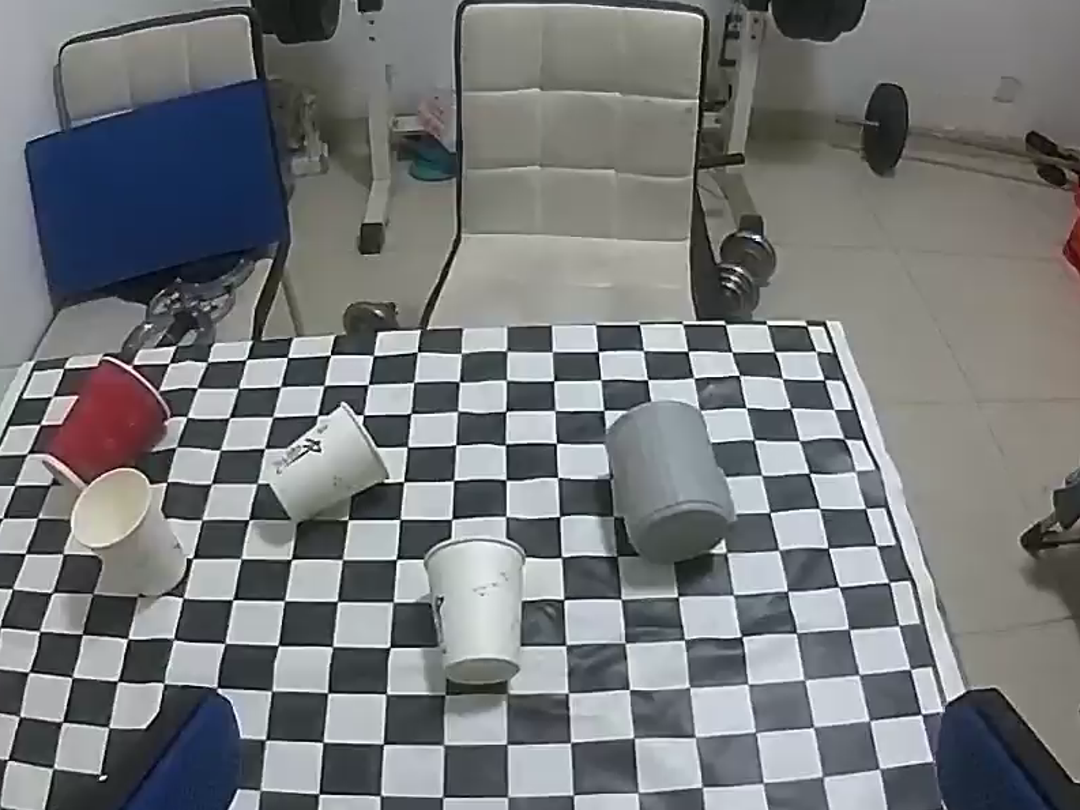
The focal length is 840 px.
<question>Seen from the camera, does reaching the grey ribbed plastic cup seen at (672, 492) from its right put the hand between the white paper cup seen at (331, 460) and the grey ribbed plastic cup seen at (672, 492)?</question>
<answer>No.</answer>
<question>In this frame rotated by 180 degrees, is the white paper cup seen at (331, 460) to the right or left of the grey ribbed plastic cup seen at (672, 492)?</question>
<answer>Right.</answer>
